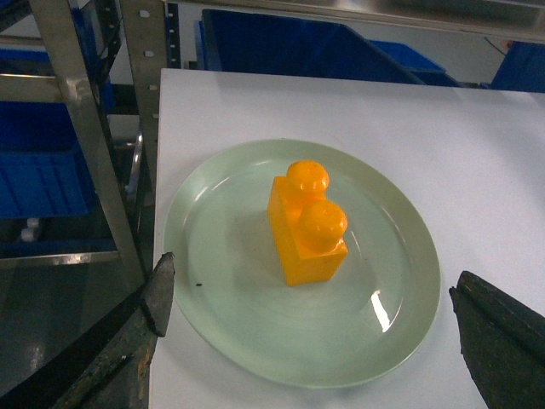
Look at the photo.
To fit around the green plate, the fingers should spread 7.1 inches.
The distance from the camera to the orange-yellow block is 7.4 inches.
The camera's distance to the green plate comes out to 8.2 inches.
